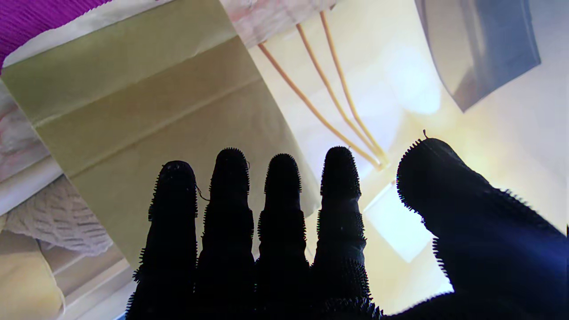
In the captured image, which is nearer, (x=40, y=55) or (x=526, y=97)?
(x=40, y=55)

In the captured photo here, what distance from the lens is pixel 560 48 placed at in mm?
715

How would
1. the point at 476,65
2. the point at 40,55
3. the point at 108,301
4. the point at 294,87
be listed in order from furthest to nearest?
the point at 476,65 > the point at 294,87 > the point at 108,301 > the point at 40,55

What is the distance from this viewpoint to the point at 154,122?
23.5 centimetres

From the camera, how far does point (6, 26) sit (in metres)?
0.16

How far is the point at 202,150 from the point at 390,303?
20.40 inches

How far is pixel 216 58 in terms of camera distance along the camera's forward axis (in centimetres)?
25.9

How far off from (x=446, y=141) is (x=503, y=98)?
10.12 inches

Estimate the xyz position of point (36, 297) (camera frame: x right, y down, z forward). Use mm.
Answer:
(-379, 208, 368)

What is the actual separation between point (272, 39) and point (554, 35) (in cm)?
85.7

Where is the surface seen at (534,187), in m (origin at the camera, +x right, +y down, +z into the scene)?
(0.756, 0.074, 0.712)

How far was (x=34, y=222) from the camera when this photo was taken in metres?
0.41

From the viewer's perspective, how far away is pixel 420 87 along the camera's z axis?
62.9cm

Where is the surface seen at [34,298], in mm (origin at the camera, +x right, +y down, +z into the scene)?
(-381, 210, 367)

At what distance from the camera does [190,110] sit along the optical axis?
0.806 feet

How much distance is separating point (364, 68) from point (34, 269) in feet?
2.45

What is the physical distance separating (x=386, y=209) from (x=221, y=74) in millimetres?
465

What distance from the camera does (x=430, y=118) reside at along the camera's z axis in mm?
636

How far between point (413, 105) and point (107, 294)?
0.76m

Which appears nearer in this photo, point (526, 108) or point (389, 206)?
point (389, 206)

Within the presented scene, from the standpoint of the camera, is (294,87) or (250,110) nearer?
(250,110)

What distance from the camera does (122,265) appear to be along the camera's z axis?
403 mm

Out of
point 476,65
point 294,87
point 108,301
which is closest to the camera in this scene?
point 108,301
